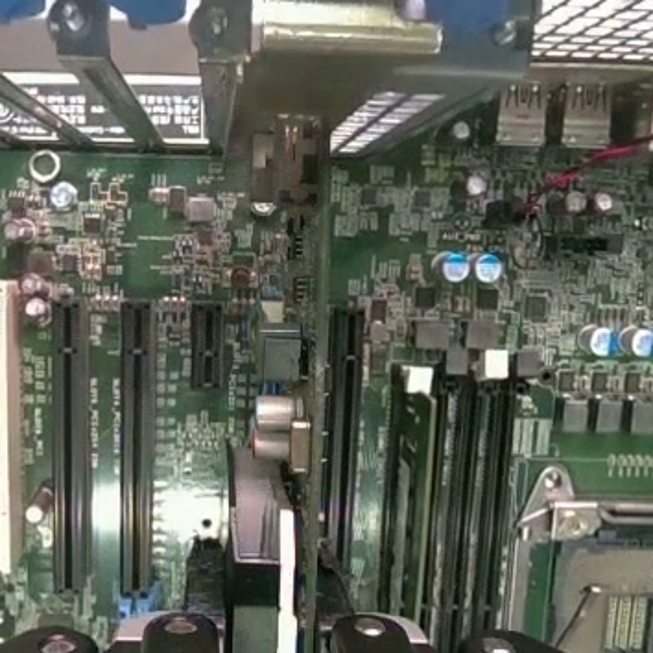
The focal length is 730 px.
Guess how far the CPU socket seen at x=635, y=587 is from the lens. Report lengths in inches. 9.0 inches
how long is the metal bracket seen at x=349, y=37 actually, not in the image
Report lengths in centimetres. 2.5 centimetres
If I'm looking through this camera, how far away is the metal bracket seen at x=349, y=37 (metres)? 0.098 metres
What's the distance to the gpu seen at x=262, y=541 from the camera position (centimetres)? 12.9 centimetres
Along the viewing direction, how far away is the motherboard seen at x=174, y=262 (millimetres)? 215 millimetres
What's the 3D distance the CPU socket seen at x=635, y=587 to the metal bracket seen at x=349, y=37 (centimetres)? 20.9 centimetres
